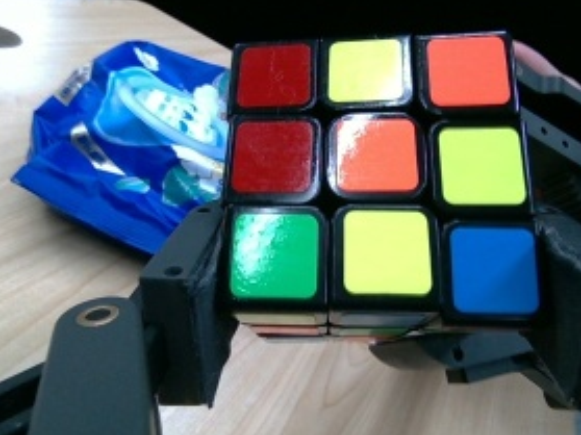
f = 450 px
**camera to the surface at 67,196 distance pls**
218 millimetres

**How far does the camera sit from the surface at 317,103?**
95 millimetres

**For this image, determine the depth of the surface at 511,282.**
79 millimetres

**Find the distance between the surface at 523,390 and the surface at 107,69.**
332 millimetres

**Quick check: how far is the surface at 511,282 from the surface at 317,103?**
52 millimetres

**which of the surface at 107,69 and the surface at 523,390 does the camera see from farther away**
the surface at 107,69

